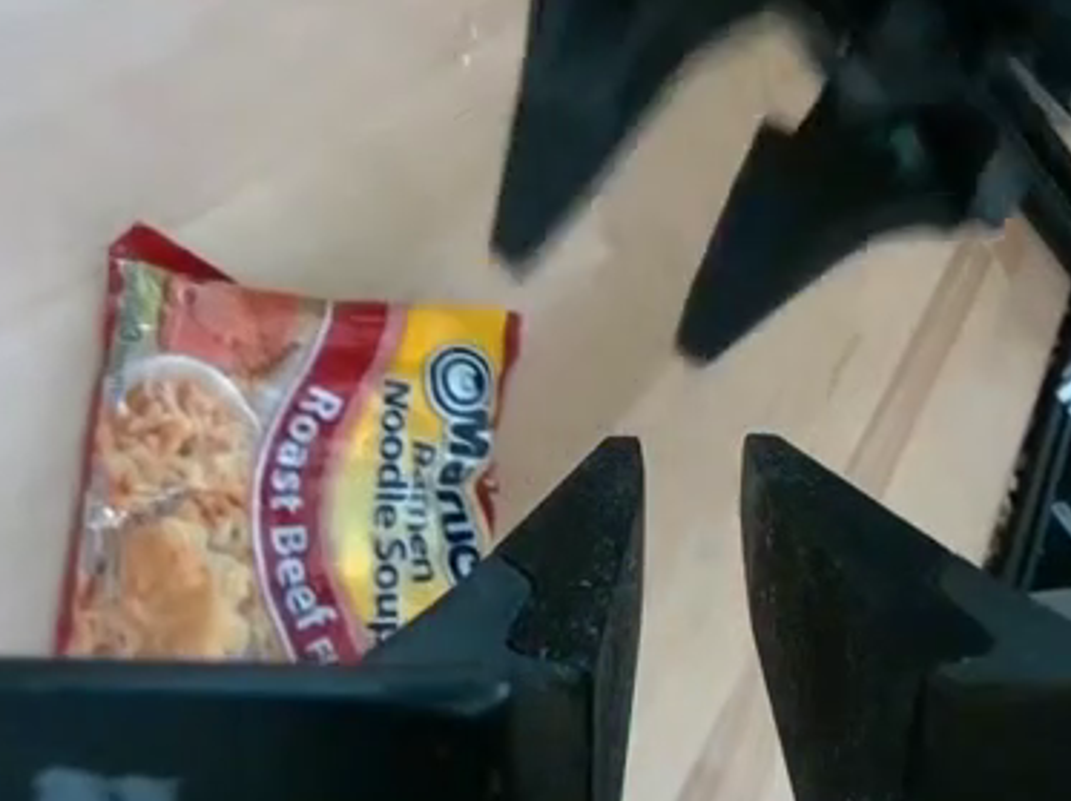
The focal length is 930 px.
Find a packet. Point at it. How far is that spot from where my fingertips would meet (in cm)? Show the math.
Where the fingertips would meet: pixel (686, 470), depth ≈ 11.0 cm
Packet: pixel (225, 495), depth ≈ 23.5 cm
Ahead = object depth − fingertip depth = 23.5 − 11.0 = 12.5 cm
Right of the fingertips ≈ -10.5 cm
Down from the fingertips ≈ 2.9 cm
Total distance = √(ahead² + right² + down²) = √(12.5² + (-10.5)² + 2.9²) = 16.6 cm
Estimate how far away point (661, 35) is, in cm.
18.0
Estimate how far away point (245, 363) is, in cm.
24.6
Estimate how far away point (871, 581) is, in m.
0.070
